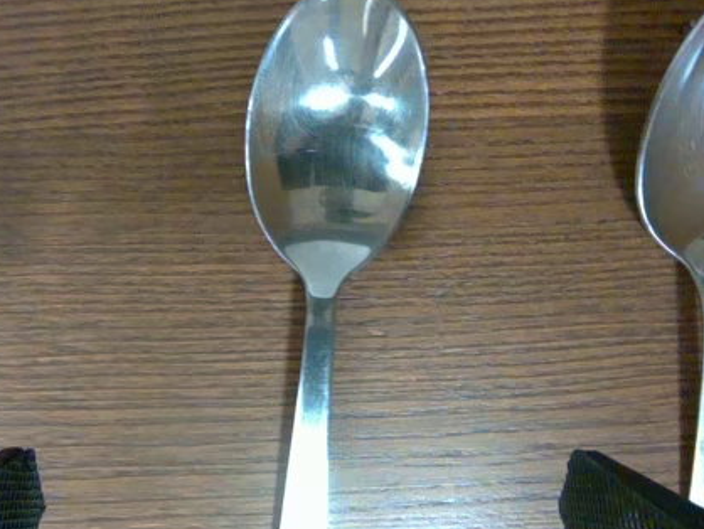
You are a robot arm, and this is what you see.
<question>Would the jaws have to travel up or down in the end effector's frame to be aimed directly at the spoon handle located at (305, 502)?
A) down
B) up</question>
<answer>A</answer>
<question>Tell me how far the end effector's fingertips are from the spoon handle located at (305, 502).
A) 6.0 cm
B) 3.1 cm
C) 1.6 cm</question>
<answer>A</answer>
